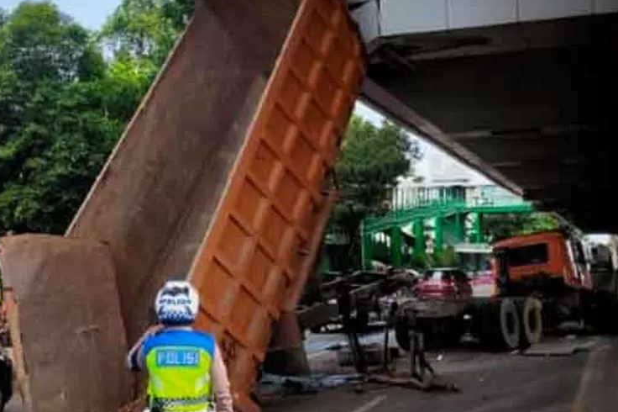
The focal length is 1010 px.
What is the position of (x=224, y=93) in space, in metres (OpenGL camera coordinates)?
(-1.03, 1.36, -12.32)

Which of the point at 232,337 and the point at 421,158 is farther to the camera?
the point at 421,158

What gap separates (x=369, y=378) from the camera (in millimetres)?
14264

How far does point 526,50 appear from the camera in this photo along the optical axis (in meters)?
13.4

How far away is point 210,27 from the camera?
40.5 feet

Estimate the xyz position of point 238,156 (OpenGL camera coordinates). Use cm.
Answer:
(-68, 47, -979)

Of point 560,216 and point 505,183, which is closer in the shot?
point 505,183

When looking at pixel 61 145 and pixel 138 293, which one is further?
pixel 61 145

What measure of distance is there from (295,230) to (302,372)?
16.4ft

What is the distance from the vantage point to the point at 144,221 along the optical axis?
1079 centimetres

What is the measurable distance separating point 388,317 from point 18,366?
968 centimetres

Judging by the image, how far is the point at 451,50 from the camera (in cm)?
1320

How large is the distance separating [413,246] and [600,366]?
150ft

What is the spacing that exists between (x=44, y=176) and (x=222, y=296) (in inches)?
656

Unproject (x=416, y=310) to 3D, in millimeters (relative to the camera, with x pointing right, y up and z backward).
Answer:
(1859, -1815, -17609)

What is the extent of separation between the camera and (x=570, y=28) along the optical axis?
1208 cm

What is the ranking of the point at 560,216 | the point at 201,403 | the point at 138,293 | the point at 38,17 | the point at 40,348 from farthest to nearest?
the point at 560,216 > the point at 38,17 > the point at 138,293 > the point at 40,348 > the point at 201,403

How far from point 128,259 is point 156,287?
16.8 inches

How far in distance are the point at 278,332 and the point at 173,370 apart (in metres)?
7.69

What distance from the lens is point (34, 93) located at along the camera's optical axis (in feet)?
85.3

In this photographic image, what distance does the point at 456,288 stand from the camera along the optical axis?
1125 inches

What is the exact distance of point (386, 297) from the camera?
56.1 feet

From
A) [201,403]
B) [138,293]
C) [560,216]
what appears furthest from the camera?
[560,216]
